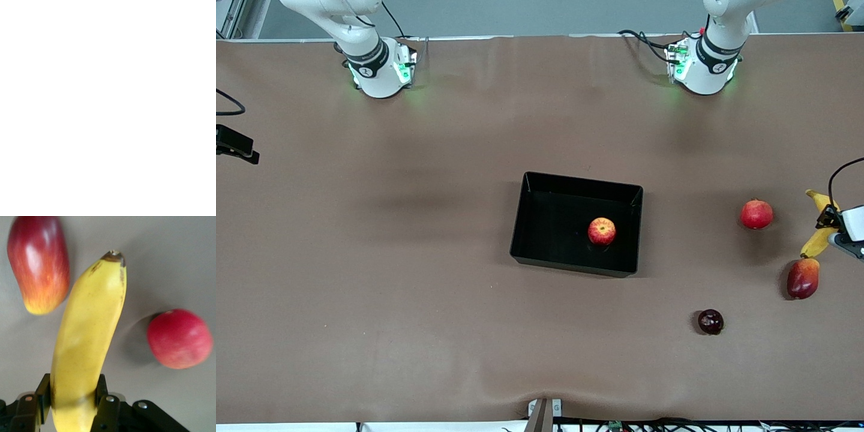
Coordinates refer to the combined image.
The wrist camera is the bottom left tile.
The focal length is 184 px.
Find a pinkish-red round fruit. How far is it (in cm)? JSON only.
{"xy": [179, 339], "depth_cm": 21.9}
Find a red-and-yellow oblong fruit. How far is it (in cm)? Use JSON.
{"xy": [38, 260], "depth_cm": 19.2}
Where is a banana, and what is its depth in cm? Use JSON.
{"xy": [88, 332], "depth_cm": 12.0}
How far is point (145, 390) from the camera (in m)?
0.325
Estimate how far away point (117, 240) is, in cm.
24.2
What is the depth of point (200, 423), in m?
0.358
